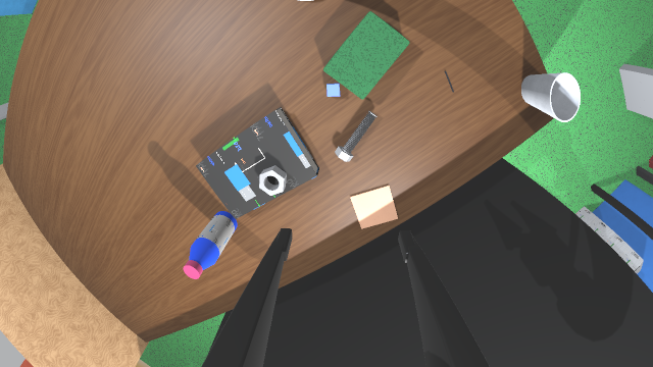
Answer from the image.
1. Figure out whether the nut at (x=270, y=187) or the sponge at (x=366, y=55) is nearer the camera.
The sponge.
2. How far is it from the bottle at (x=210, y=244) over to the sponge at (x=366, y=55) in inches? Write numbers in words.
Fifteen inches.
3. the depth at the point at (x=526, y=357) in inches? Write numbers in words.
Thirteen inches.
